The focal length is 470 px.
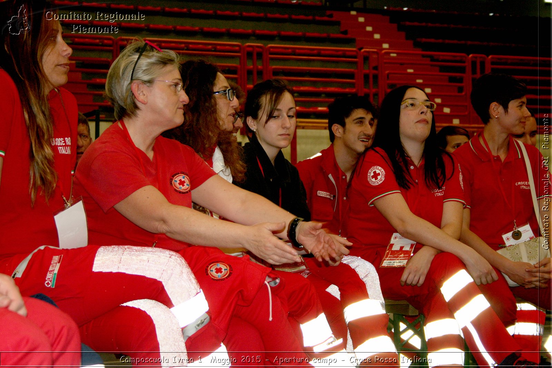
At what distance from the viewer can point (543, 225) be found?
287 cm

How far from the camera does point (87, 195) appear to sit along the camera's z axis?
179cm

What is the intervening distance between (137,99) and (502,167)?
231cm

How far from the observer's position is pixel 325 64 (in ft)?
27.2

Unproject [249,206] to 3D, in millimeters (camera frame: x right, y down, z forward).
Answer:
(-112, 94, 1971)

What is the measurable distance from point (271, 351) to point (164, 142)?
0.99 metres

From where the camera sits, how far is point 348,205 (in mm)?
2857

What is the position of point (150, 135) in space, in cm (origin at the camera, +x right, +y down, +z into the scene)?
(-52, -20, 193)

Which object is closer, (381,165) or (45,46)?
(45,46)

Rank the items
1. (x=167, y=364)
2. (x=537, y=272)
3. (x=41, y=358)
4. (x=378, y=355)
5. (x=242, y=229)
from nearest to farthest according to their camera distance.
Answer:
(x=41, y=358), (x=167, y=364), (x=242, y=229), (x=378, y=355), (x=537, y=272)

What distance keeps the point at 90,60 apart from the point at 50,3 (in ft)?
16.5

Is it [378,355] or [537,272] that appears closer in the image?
[378,355]

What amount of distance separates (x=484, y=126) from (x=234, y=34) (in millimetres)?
5889

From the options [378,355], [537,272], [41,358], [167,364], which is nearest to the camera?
[41,358]

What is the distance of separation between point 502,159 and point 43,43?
2709 mm

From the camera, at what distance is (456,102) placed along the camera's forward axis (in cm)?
813

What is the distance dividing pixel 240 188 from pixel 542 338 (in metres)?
2.17

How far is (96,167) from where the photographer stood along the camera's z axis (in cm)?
170

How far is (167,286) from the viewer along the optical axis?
1.42 m

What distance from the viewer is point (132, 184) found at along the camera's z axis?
165cm

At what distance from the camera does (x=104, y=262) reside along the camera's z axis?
1.41 m

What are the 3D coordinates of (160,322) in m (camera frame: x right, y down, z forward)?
(-0.34, 0.41, 1.38)

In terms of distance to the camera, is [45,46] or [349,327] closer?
[45,46]
